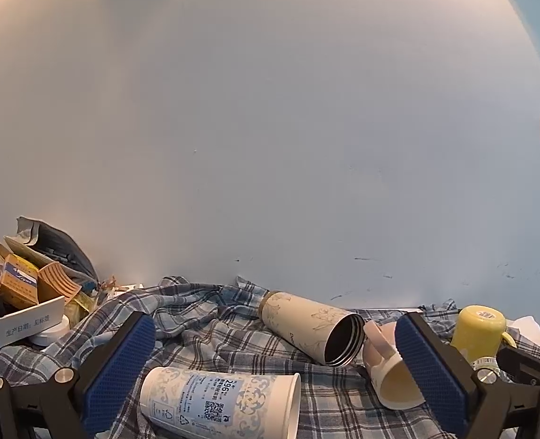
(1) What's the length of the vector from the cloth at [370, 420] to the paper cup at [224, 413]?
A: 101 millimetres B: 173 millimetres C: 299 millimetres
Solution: B
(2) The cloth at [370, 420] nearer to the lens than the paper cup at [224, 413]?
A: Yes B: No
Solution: B
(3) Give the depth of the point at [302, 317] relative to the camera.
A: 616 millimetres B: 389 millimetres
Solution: B
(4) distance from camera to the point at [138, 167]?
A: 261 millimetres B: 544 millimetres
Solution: B
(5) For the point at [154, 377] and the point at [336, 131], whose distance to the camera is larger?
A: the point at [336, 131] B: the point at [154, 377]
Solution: A
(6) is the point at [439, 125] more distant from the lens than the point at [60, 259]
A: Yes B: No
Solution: A
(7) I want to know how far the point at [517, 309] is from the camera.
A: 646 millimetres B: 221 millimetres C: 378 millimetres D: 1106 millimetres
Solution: A
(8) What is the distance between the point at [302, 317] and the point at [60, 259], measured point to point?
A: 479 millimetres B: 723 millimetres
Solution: A
